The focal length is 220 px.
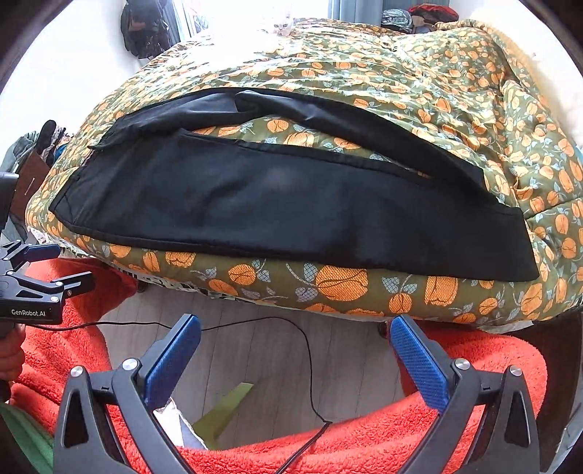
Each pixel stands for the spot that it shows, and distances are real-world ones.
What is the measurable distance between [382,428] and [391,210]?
0.239 meters

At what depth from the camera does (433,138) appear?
0.317m

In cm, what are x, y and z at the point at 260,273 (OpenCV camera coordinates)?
(-3.6, 2.5, 23.3)

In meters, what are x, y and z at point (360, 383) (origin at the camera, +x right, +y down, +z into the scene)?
(0.200, 0.403, 0.570)

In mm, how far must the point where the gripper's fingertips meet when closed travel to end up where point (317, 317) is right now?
564

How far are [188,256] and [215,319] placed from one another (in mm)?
494

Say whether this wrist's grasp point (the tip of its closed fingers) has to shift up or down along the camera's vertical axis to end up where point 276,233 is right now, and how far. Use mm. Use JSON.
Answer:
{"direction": "up", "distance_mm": 54}

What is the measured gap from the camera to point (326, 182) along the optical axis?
0.266 meters

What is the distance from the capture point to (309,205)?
0.251m

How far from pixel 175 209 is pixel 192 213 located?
0.031 metres

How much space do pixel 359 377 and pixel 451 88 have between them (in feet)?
3.205

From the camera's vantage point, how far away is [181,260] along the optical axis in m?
0.247

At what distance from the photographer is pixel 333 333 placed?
25.26 inches

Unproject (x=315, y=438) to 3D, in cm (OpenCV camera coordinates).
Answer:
(2.1, 19.0, 16.6)

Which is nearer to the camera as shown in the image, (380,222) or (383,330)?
(380,222)

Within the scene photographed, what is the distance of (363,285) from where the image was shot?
0.745 ft

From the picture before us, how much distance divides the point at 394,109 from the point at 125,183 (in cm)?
54.0

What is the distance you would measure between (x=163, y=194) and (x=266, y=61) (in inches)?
22.54

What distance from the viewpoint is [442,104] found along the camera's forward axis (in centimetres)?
38.3

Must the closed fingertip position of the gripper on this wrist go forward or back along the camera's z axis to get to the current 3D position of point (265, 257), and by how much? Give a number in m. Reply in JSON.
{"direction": "forward", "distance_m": 0.104}

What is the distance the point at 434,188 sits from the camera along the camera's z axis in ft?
0.852

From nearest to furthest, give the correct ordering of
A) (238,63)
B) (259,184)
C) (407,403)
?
1. (407,403)
2. (259,184)
3. (238,63)

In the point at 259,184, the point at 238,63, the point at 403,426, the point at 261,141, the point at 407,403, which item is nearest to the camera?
the point at 403,426

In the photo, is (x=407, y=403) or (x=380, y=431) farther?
(x=407, y=403)

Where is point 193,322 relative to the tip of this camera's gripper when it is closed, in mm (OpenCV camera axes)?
(-53, 1, -27)

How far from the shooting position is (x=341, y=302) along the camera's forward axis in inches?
9.31

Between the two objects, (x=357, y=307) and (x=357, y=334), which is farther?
(x=357, y=334)
